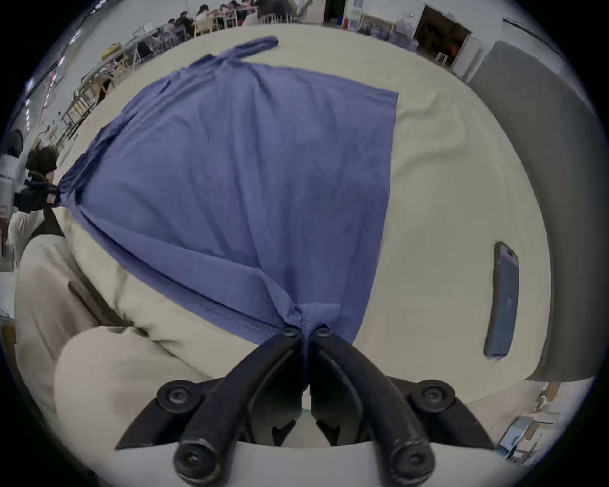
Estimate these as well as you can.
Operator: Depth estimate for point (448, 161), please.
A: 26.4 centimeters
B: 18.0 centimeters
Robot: B
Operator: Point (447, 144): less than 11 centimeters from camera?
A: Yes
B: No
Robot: B
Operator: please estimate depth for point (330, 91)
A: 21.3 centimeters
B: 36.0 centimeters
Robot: A
